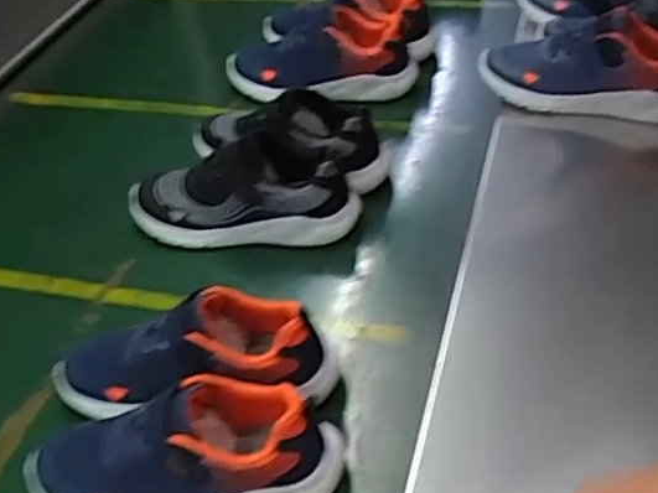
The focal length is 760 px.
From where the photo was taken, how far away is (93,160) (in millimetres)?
1173

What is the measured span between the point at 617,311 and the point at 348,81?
481mm

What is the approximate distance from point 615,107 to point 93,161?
2.485ft

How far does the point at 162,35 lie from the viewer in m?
1.43

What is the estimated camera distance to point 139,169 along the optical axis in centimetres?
117.1

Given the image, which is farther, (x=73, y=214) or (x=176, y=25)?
(x=176, y=25)

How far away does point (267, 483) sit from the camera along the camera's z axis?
24.31 inches

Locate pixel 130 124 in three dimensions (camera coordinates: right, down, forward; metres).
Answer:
(-0.290, -0.180, 1.133)

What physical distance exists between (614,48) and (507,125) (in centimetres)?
16.0

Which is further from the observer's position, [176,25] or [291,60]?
[176,25]

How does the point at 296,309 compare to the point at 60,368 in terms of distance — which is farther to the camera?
the point at 60,368

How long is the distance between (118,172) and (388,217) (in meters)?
0.48

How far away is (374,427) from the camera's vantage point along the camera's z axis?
2.260ft

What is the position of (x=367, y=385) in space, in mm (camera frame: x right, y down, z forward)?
(36, 129, 704)

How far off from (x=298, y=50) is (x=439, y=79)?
8.22 inches

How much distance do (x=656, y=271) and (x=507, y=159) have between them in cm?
24.3

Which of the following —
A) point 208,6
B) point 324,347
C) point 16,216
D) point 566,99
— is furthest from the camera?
point 208,6

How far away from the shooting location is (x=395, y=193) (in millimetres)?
918

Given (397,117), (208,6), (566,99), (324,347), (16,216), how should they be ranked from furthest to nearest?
(208,6), (16,216), (397,117), (566,99), (324,347)

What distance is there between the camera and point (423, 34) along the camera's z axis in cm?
114.3

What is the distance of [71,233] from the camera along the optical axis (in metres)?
1.23

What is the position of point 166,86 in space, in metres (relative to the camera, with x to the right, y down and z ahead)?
(-0.323, -0.321, 1.535)

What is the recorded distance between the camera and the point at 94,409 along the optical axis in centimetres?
72.9
